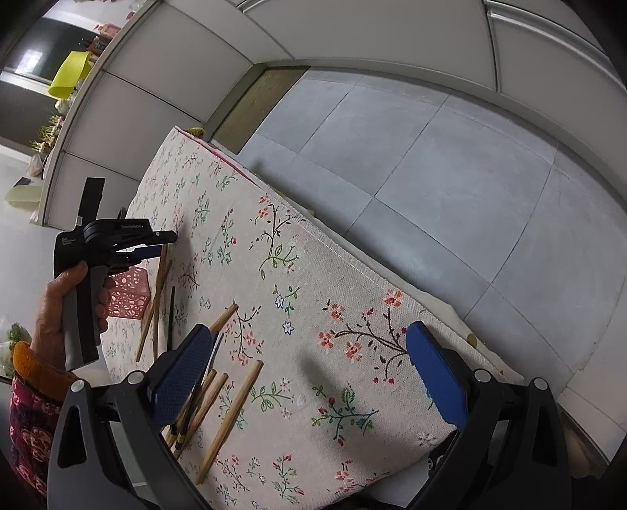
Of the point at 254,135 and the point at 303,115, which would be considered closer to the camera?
the point at 303,115

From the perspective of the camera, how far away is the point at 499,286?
12.34 inches

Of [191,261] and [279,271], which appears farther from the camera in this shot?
[191,261]

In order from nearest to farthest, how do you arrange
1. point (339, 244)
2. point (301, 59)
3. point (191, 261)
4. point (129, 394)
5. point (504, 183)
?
point (129, 394), point (339, 244), point (191, 261), point (504, 183), point (301, 59)

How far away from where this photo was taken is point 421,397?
0.095 m

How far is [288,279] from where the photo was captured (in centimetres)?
15.6

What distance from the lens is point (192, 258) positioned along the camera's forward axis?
24.7 cm

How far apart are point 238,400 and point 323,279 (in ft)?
0.393

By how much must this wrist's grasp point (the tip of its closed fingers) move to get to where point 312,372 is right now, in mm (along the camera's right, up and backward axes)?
(0, -30, -4)

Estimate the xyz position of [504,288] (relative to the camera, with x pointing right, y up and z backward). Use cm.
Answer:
(32.7, -4.8, -30.7)

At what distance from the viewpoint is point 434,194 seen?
408 mm

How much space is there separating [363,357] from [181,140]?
0.511 metres

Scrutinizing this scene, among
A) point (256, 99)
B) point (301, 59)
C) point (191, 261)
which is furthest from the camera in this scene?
point (256, 99)

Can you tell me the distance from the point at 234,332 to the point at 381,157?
1.546 ft

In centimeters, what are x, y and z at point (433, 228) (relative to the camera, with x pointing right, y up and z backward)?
(22.7, 5.7, -40.0)

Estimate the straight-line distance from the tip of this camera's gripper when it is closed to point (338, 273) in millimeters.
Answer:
34

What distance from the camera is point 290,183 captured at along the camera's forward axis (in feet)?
2.069

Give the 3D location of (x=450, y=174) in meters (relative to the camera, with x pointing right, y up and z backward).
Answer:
(0.273, 0.165, -0.393)

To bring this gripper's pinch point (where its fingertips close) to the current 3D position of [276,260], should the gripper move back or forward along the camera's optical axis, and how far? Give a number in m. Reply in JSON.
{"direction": "forward", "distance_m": 0.037}

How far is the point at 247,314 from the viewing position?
0.175 metres

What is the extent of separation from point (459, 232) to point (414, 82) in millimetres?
426

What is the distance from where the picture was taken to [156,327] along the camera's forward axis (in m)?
0.276

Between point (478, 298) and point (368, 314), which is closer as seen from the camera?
point (368, 314)

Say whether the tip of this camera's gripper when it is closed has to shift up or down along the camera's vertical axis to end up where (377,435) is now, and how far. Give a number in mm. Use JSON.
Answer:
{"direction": "down", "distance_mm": 58}

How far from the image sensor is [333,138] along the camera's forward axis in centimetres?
57.7

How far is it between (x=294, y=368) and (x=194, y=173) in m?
0.292

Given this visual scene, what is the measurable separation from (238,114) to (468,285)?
1103mm
